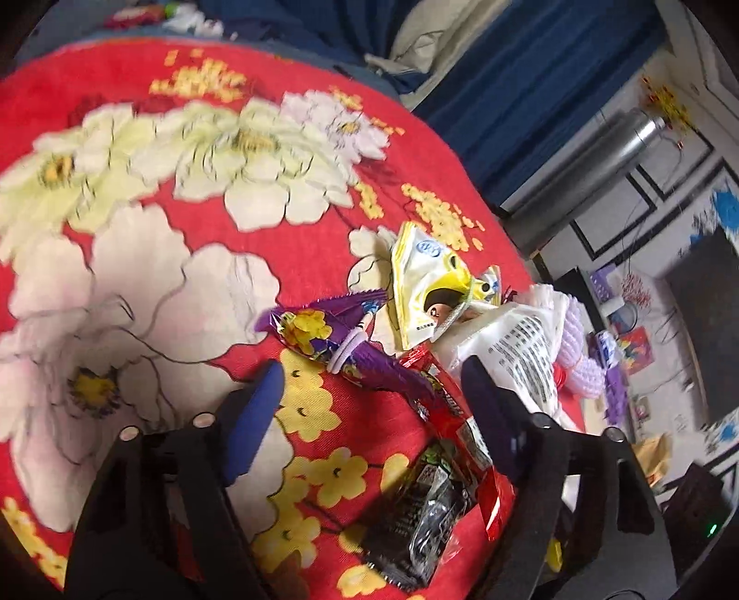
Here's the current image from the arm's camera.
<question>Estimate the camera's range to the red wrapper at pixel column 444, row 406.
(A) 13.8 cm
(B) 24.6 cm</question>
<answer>(A)</answer>
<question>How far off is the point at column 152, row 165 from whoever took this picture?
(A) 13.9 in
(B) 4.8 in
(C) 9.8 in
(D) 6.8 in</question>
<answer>(B)</answer>
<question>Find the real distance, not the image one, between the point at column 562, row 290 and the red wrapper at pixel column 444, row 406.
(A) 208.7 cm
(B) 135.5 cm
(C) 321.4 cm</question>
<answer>(A)</answer>
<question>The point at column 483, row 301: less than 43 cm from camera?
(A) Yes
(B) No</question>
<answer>(A)</answer>
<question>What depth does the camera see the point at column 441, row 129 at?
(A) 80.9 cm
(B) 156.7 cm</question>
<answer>(B)</answer>
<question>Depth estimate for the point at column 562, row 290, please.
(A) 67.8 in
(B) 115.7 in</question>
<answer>(A)</answer>
